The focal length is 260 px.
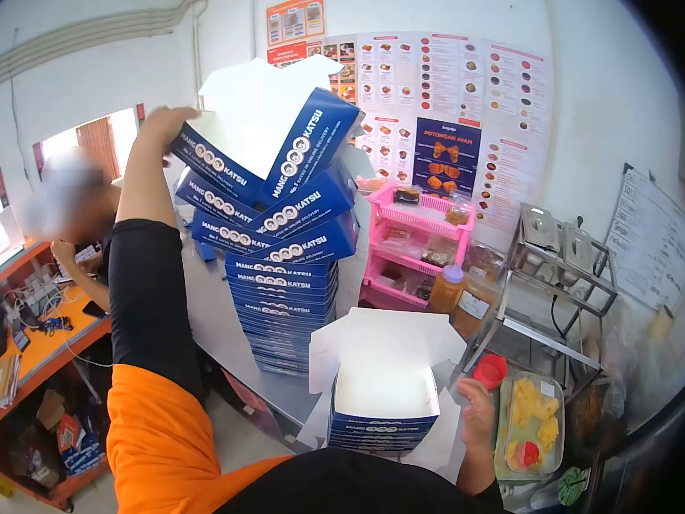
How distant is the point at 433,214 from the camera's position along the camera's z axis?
0.804 meters

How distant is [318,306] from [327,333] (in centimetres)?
4.7

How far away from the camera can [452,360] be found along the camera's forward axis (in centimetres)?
44.5

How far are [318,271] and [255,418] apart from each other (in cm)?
132.9

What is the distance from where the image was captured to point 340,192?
32.7cm

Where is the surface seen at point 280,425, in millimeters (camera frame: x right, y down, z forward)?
(-326, 968, 1259)

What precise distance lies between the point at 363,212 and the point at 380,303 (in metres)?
0.502

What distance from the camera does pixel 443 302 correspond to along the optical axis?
697mm

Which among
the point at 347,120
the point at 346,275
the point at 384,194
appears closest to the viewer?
the point at 347,120

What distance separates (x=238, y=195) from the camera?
0.329m

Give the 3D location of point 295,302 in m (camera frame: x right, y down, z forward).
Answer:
(-0.076, 0.075, 0.423)

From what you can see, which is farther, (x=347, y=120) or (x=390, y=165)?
(x=390, y=165)

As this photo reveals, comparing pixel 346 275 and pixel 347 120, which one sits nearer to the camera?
pixel 347 120

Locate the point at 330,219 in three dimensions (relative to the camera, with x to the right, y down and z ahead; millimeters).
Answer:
(-15, -49, 341)

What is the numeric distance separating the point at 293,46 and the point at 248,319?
3.252ft

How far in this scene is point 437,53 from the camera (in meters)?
0.574

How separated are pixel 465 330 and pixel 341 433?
557 millimetres

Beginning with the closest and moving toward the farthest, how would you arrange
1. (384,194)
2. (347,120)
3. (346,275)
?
1. (347,120)
2. (346,275)
3. (384,194)

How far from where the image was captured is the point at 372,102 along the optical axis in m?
0.783

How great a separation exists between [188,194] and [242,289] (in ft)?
0.603

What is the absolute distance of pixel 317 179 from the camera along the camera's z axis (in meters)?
0.313

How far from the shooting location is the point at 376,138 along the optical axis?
84.5cm
